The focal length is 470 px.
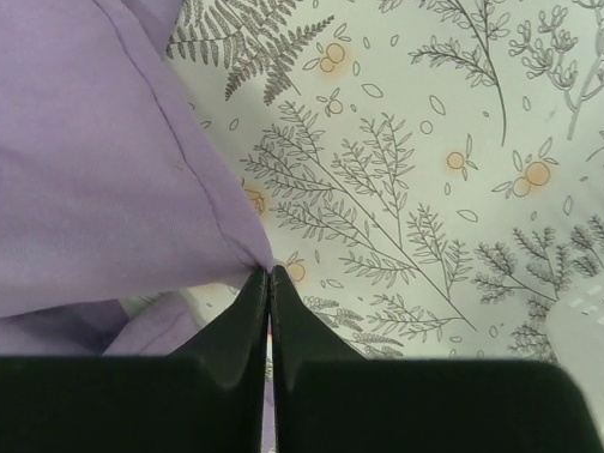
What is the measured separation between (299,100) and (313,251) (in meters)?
0.08

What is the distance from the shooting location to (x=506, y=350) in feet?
0.88

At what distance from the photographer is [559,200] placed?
0.801 ft

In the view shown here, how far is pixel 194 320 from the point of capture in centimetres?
25.0

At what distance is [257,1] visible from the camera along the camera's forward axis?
0.21 metres

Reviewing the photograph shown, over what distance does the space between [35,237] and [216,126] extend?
0.314 ft

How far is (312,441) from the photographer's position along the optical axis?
3.3 cm

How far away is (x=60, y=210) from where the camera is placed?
7.87 inches

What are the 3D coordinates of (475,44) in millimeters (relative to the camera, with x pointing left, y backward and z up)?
(-80, -219, 84)

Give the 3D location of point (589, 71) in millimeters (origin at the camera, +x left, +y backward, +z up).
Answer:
(-135, -226, 73)

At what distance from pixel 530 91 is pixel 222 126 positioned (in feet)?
0.48

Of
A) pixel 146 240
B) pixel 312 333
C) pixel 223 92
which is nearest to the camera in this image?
pixel 312 333

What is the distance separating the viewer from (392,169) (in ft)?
0.77

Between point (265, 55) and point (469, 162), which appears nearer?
point (265, 55)

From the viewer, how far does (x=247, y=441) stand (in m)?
0.05

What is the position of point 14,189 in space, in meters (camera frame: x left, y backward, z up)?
(0.127, -0.200, 0.016)

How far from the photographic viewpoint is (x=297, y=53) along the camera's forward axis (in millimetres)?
215

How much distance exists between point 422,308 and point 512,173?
83mm

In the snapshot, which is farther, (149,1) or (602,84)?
(602,84)

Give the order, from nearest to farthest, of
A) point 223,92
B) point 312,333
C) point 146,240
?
1. point 312,333
2. point 146,240
3. point 223,92

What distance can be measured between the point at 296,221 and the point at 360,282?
4.8 centimetres

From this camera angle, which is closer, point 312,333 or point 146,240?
point 312,333
